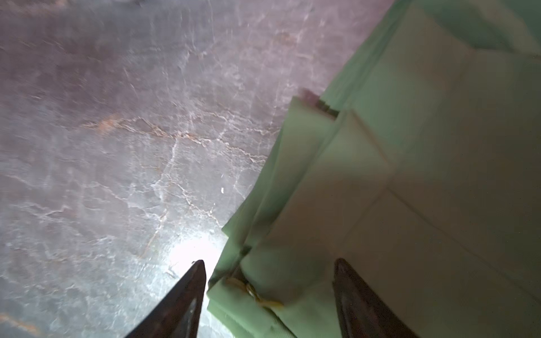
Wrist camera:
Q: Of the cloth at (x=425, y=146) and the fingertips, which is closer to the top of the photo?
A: The cloth at (x=425, y=146).
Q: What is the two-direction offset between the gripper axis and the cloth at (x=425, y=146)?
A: 3.3 inches to the right, then 2.0 inches up.
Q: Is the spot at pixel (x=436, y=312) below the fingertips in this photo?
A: Yes.
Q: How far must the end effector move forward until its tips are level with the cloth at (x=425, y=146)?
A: 1.3 inches.
